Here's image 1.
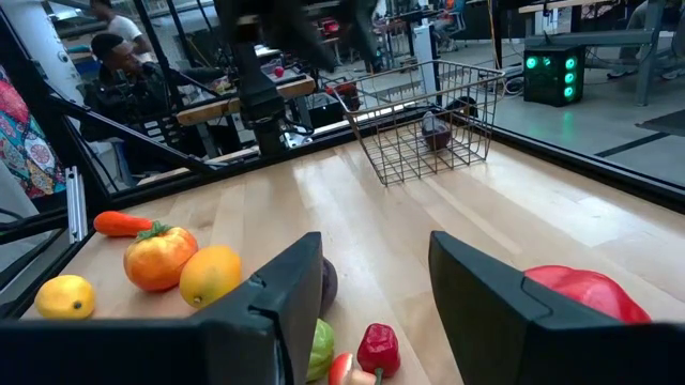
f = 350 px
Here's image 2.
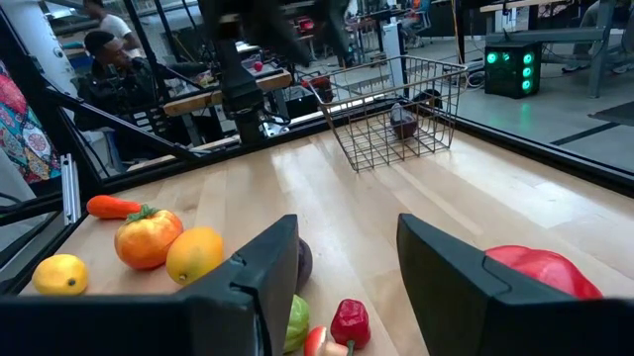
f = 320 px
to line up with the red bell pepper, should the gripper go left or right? Right
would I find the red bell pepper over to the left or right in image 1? Right
